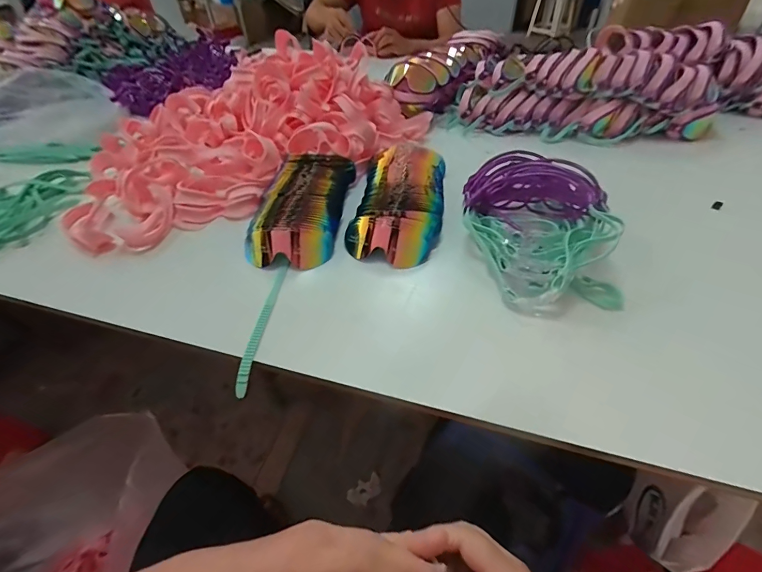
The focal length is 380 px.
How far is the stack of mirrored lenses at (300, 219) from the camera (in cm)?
61.4
